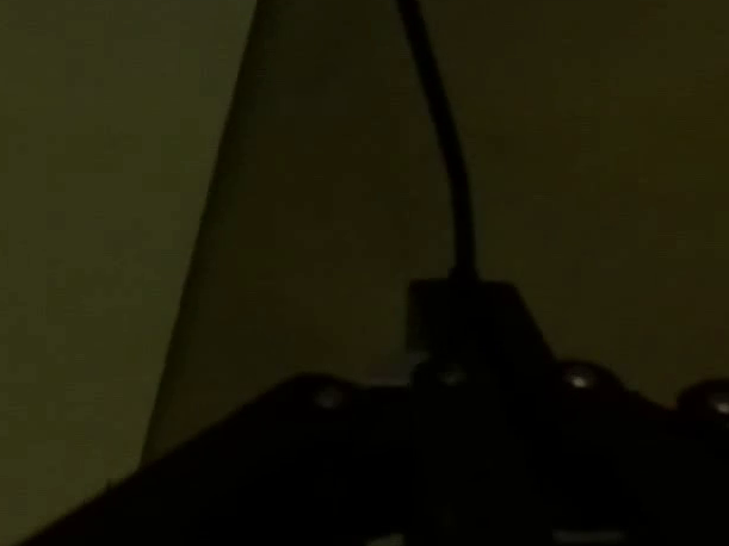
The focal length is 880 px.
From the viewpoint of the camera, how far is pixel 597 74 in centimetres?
19.7

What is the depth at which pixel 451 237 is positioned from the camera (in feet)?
0.687

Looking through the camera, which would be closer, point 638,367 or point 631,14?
point 631,14

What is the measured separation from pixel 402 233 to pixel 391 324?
2.4 cm

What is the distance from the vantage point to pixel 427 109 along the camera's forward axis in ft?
0.645

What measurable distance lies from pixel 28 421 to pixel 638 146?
16.2cm

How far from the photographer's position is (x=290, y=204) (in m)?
0.203

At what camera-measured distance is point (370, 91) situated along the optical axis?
19.4 cm

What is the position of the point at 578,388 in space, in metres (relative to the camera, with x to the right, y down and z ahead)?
(0.031, 0.017, 0.129)

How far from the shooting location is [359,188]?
0.203 metres

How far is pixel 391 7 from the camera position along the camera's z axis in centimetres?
18.8

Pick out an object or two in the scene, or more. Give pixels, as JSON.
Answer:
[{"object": "cable", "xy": [428, 67]}]

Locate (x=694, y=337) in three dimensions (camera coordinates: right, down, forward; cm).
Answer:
(8.3, 1.6, 22.6)

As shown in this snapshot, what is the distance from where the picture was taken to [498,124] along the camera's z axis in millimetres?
200

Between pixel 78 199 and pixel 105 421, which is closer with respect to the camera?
pixel 78 199

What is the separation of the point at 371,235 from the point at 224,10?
62 mm

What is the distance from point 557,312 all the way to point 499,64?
64mm
